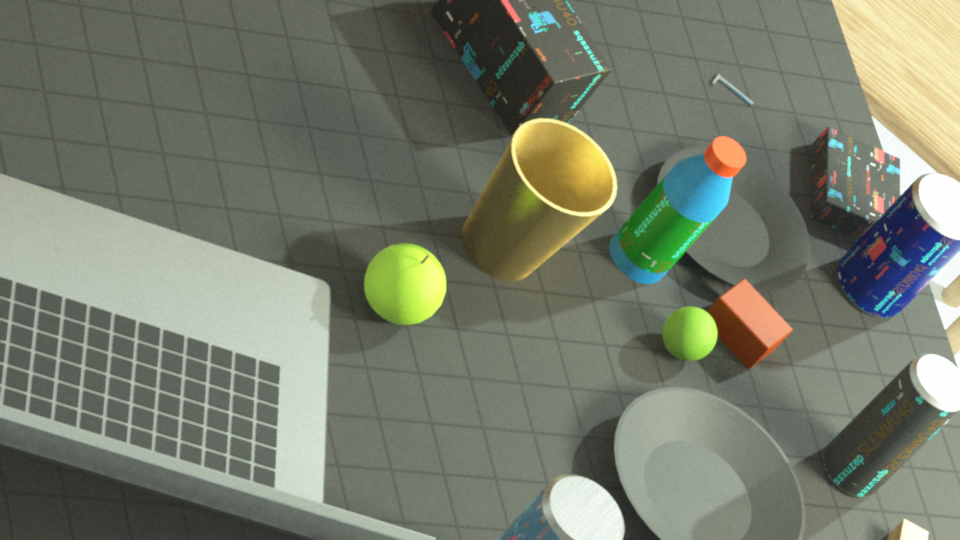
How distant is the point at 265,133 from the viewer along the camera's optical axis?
9.244 feet

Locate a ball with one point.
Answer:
(689, 334)

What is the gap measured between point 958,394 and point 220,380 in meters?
0.586

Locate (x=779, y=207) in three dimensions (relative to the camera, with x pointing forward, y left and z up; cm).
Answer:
(304.0, -24.8, 5.2)

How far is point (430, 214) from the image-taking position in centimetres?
285.4

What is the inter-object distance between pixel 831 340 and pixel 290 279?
0.507 meters

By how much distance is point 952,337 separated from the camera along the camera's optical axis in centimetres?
407.4

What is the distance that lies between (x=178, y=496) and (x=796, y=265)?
67.1 cm

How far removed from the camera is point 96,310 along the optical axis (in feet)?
8.573

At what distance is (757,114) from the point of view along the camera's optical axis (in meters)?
3.116

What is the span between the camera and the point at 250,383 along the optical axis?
2643mm

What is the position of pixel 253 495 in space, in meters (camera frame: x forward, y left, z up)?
(2.360, 0.145, -0.145)

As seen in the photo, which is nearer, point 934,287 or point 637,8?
point 637,8

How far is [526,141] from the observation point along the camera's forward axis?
111.12 inches

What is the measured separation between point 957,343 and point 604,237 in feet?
4.021

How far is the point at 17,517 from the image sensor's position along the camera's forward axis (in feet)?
8.164

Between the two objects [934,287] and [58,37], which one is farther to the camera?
[934,287]

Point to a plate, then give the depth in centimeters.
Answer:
(751, 231), 301.8 centimeters

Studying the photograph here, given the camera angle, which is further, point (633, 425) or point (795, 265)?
point (795, 265)
